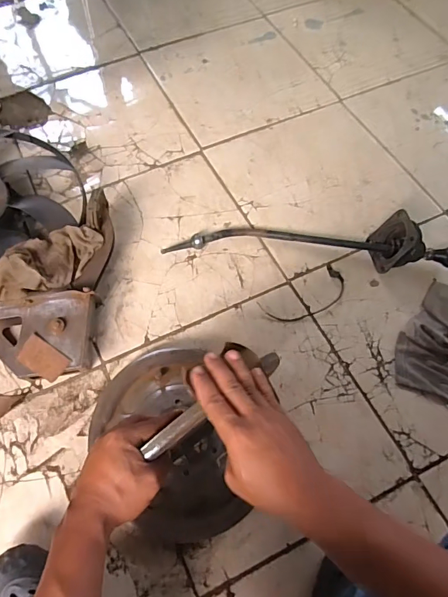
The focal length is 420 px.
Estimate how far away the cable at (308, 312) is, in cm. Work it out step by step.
Opposite edges: (267, 319), (344, 278)
Real size ≈ 17.8 cm
Size in the image = √((344 - 267)² + (319 - 278)²) = 87 px
Distance from the camera = focal length × real size / size in the image = 420 × 17.8 / 87 = 85.9 cm
